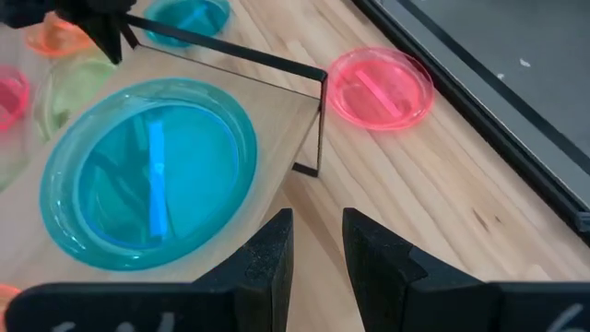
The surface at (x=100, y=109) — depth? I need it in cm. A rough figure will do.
25 centimetres
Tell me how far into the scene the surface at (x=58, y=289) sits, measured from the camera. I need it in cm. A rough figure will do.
4 centimetres
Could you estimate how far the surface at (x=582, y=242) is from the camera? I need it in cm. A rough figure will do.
34 centimetres
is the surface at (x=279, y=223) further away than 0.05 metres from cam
yes
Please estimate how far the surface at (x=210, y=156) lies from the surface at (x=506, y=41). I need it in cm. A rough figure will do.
203 centimetres
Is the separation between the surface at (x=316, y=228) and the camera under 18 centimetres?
no
